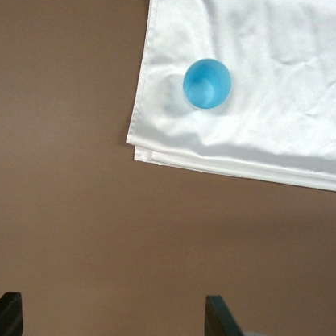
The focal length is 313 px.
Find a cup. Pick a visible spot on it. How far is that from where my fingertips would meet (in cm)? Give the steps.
Where the fingertips would meet: pixel (114, 309), depth ≈ 16.4 cm
Cup: pixel (208, 84), depth ≈ 53.0 cm
Forward = object depth − fingertip depth = 53.0 − 16.4 = 36.6 cm
Right of the fingertips ≈ 13.7 cm
Down from the fingertips ≈ -24.4 cm
Distance = √(forward² + right² + down²) = √(36.6² + 13.7² + (-24.4)²) = 46.1 cm
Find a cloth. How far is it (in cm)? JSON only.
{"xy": [276, 99], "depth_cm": 55.3}
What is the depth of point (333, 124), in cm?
55.3
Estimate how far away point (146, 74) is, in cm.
56.0
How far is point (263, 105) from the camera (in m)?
0.56
